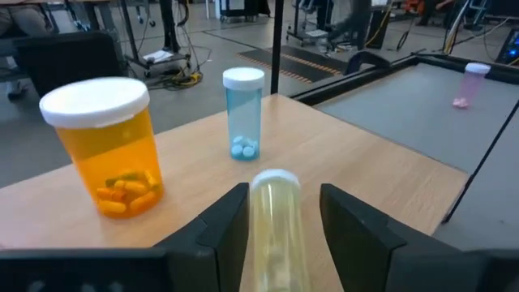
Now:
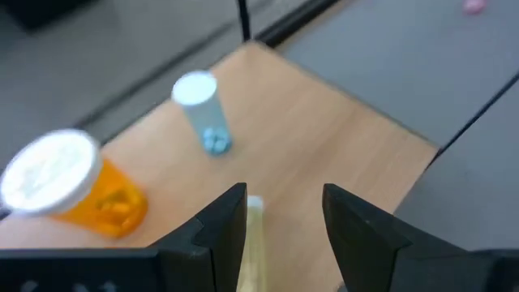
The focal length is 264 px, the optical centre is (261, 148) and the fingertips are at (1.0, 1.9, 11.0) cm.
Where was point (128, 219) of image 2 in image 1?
[139, 199]
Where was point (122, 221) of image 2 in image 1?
[131, 201]
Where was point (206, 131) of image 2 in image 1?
[236, 138]
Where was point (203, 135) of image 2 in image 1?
[233, 141]
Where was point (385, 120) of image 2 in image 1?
[410, 150]
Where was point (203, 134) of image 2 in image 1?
[233, 139]
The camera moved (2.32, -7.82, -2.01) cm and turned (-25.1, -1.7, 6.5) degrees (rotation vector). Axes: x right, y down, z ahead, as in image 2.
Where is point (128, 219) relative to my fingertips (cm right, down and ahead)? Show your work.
Same point in image 1: (139, 199)
Lens distortion: small
With the camera's turn undone = (139, 199) rotated by (25.1, 1.7, -6.5) degrees = (148, 95)
Parallax in y = 95 - 219 = -124 px
Pixels from centre = 95 - 148 = -53 px
Depth = (focal length * move down - pixels from centre * move ahead) / parallax = (264 * (-7.82) - (-53) * (-2.01)) / (-124) = (-2064.48 - 106.53) / (-124) = -2171.01 / (-124) = 17.5 cm
Right of the camera = (x - centre x) * depth / focal length = (128 - 261) * 17.5 / 264 = -8.8 cm
Down from the camera = (y - centre y) * depth / focal length = (219 - 148) * 17.5 / 264 = 4.7 cm
Offset = (right, down, depth) - fingertips = (-8.8, 4.7, 17.5) - (1.0, 1.9, 11.0) = (-9.8, 2.8, 6.5) cm
Is that point where the fingertips would close? no
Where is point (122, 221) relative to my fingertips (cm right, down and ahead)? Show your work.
Same point in image 1: (131, 201)
Lens distortion: small
With the camera's turn undone = (131, 201) rotated by (25.1, 1.7, -6.5) degrees = (141, 98)
Parallax in y = 98 - 221 = -123 px
Pixels from centre = 98 - 148 = -50 px
Depth = (focal length * move down - pixels from centre * move ahead) / parallax = (264 * (-7.82) - (-50) * (-2.01)) / (-123) = (-2064.48 - 100.5) / (-123) = -2164.98 / (-123) = 17.6 cm
Right of the camera = (x - centre x) * depth / focal length = (122 - 261) * 17.6 / 264 = -9.3 cm
Down from the camera = (y - centre y) * depth / focal length = (221 - 148) * 17.6 / 264 = 4.9 cm
Offset = (right, down, depth) - fingertips = (-9.3, 4.9, 17.6) - (1.0, 1.9, 11.0) = (-10.3, 3.0, 6.6) cm
Is that point where the fingertips would close? no
